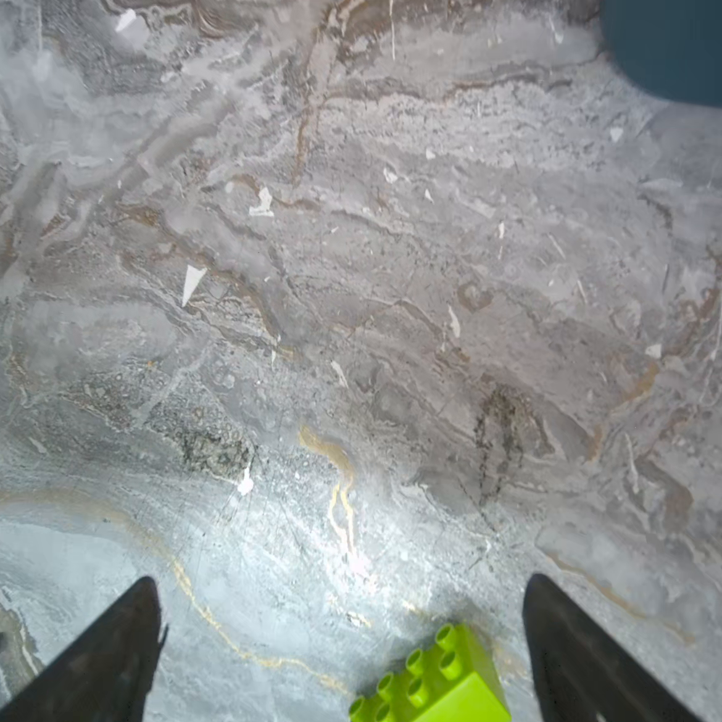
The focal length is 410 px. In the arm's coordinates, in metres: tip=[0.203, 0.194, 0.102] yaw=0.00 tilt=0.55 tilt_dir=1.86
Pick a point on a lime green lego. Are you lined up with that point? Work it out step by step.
Lime green lego: pixel (440, 700)
Where the gripper would land: (372, 496)
Offset right in the image ≈ 0.027 m
Offset up in the image ≈ -0.058 m
Image right, in the arm's axes = (cos(yaw), sin(yaw)) = (cos(0.00), sin(0.00)) = (1.000, 0.000)
Image up, in the arm's axes = (-sin(yaw), cos(yaw)) = (0.000, 1.000)
Move = offset right * image right + offset up * image up = 0.027 * (1.000, 0.000) + (-0.058) * (0.000, 1.000) = (0.027, -0.058) m
New position = tip + move = (0.203, 0.194) + (0.027, -0.058) = (0.230, 0.136) m
Length of the move = sqrt(0.027^2 + (-0.058)^2) = 0.064 m
Lined up (within 0.02 m)? 0.064 >= 0.02, so no
